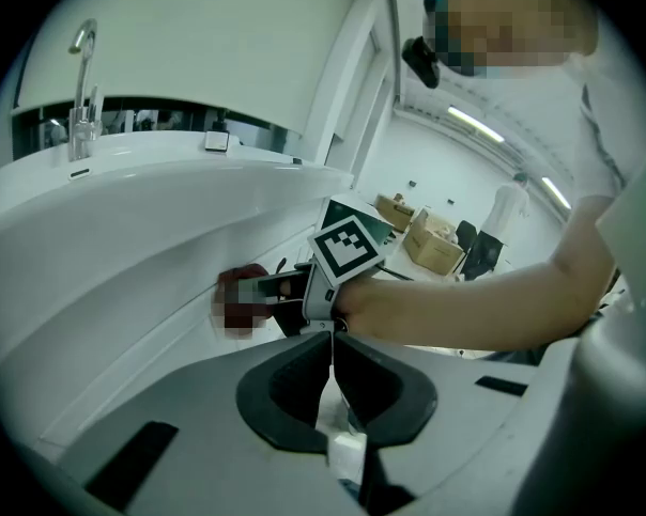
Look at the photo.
Compute the depth of the cloth at (x=244, y=284) in camera coordinates. Give it in meters. No need to be exact.
Answer: 0.2 metres.
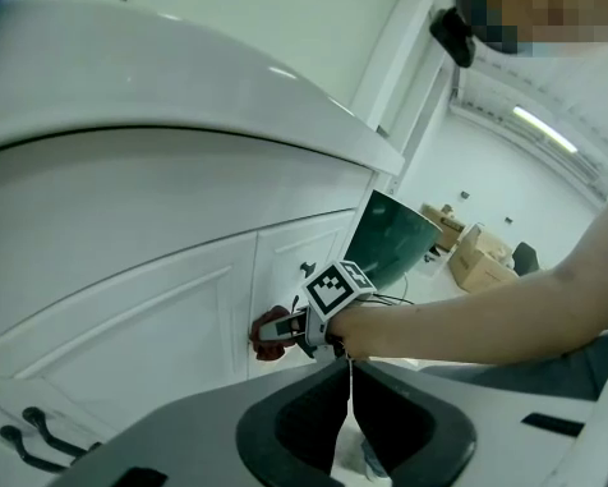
Compute the depth of the surface at (x=427, y=100) in camera coordinates. Give it in meters. No need to be exact.
Answer: 2.2 metres.
